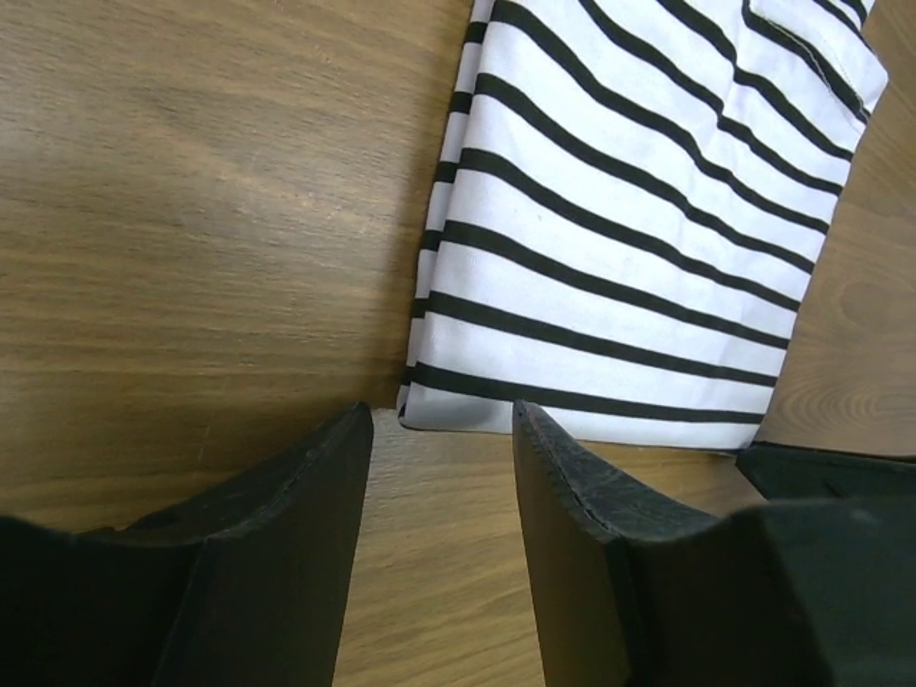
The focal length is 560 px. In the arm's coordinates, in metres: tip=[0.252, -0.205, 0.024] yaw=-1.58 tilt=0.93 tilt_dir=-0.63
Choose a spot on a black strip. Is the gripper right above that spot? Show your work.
Black strip: at (434, 378)
Going straight down, the gripper lands at: (439, 412)
Offset right in the picture ≈ -0.003 m
Offset up in the picture ≈ 0.010 m
Picture right, in the arm's axes = (cos(yaw), sin(yaw)) = (cos(-1.58), sin(-1.58)) = (-0.009, -1.000)
Picture up, in the arm's axes = (-sin(yaw), cos(yaw)) = (1.000, -0.009)
Move = offset right × picture right + offset up × picture up = -0.003 × (-0.009, -1.000) + 0.010 × (1.000, -0.009) = (0.010, 0.003) m
Target = tip + move = (0.252, -0.205) + (0.010, 0.003) = (0.262, -0.202) m
Distance to move = √(0.010² + 0.003²) = 0.010 m
Lined up (within 0.02 m)? 0.010 < 0.02, so yes
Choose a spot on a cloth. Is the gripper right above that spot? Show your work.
Cloth: at (644, 171)
Going straight down, the gripper lands at: (439, 412)
Offset right in the picture ≈ 0.079 m
Offset up in the picture ≈ 0.068 m
Picture right, in the arm's axes = (cos(yaw), sin(yaw)) = (cos(-1.58), sin(-1.58)) = (-0.009, -1.000)
Picture up, in the arm's axes = (-sin(yaw), cos(yaw)) = (1.000, -0.009)
Move = offset right × picture right + offset up × picture up = 0.079 × (-0.009, -1.000) + 0.068 × (1.000, -0.009) = (0.067, -0.080) m
Target = tip + move = (0.252, -0.205) + (0.067, -0.080) = (0.319, -0.285) m
Distance to move = √(0.067² + (-0.080)²) = 0.104 m
Lined up (within 0.02 m)? 0.104 ≥ 0.02, so no
